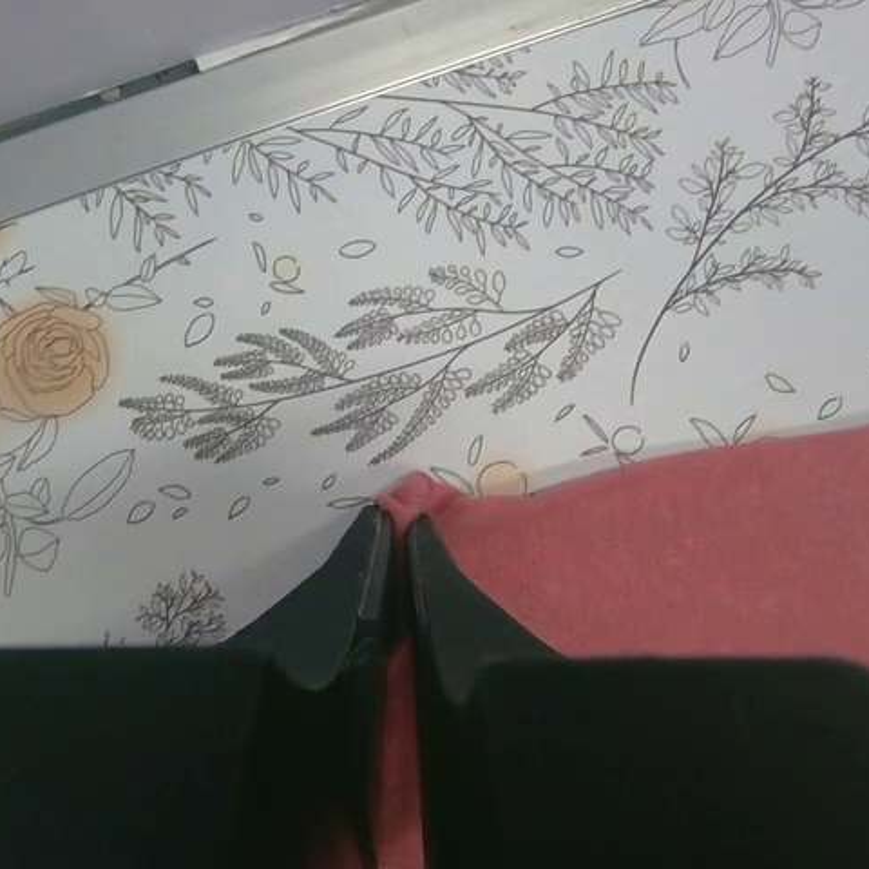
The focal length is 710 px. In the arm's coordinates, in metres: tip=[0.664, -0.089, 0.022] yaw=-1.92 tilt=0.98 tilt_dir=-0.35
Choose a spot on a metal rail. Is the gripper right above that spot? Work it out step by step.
Metal rail: at (310, 75)
Where the gripper would land: (395, 526)
Error right in the picture ~ -0.022 m
Error up in the picture ~ 0.110 m
Picture right, in the arm's axes = (cos(yaw), sin(yaw)) = (cos(-1.92), sin(-1.92)) = (-0.342, -0.940)
Picture up, in the arm's axes = (-sin(yaw), cos(yaw)) = (0.940, -0.342)
Move = error right * picture right + error up * picture up = -0.022 * (-0.342, -0.940) + 0.110 * (0.940, -0.342) = (0.111, -0.017) m
Target = tip + move = (0.664, -0.089) + (0.111, -0.017) = (0.775, -0.106) m
Length of the move = sqrt(0.111**2 + (-0.017)**2) = 0.112 m
Lined up (within 0.02 m)? 0.112 >= 0.02, so no
